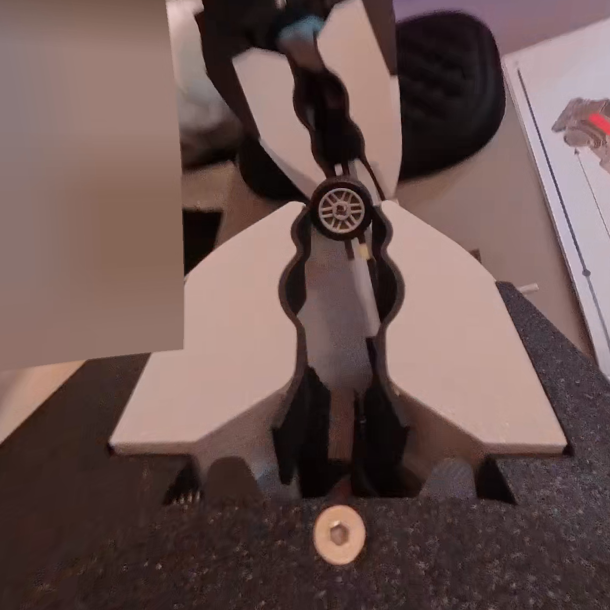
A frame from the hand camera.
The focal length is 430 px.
<question>Less than 21cm between the lens and the point at [396, 322]?
Options: Yes | No</question>
<answer>Yes</answer>
<question>What depth would a depth sensor at the camera report for the grey spoked hub located at [341, 209]?
Options: 7cm | 4cm | 26cm | 13cm</question>
<answer>13cm</answer>
<question>what depth is the point at [583, 394] at
Options: 1cm | 7cm | 3cm | 2cm</question>
<answer>7cm</answer>
<question>i need the depth for the point at [274, 368]
Options: 5cm | 8cm</question>
<answer>8cm</answer>
<question>hey which is further back, the point at [529, 349] or the point at [258, 108]
Options: the point at [258, 108] | the point at [529, 349]</question>
<answer>the point at [258, 108]</answer>
